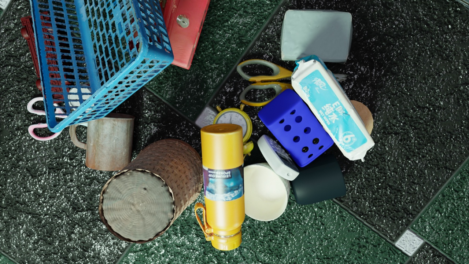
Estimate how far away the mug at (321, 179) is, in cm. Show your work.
Endpoints: (291, 187), (342, 174)
True span ~ 10.5 cm
Span in the image = sqrt((342 - 291)**2 + (187 - 174)**2) = 53 px
Focal length ~ 340 px
Depth = focal length * true span / span in the image = 340 * 10.5 / 53 = 67.4 cm
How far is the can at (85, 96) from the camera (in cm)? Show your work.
Endpoints: (86, 84), (86, 112)
True span ~ 5.4 cm
Span in the image = 112 - 84 = 28 px
Depth = focal length * true span / span in the image = 340 * 5.4 / 28 = 65.6 cm
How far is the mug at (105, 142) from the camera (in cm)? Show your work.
Endpoints: (69, 131), (133, 131)
True span ~ 12.8 cm
Span in the image = 133 - 69 = 64 px
Depth = focal length * true span / span in the image = 340 * 12.8 / 64 = 68.0 cm
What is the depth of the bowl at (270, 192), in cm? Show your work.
Endpoints: (267, 163), (267, 221)
True span ~ 11.6 cm
Span in the image = 221 - 163 = 58 px
Depth = focal length * true span / span in the image = 340 * 11.6 / 58 = 68.0 cm
